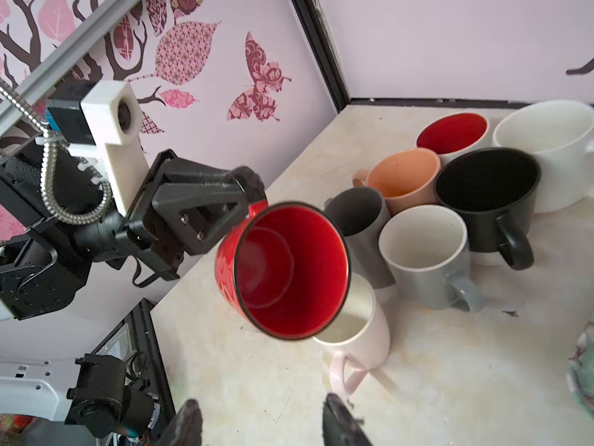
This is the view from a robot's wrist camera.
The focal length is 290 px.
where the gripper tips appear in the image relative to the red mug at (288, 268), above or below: below
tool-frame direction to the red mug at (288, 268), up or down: down
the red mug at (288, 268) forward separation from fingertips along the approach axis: 17 cm
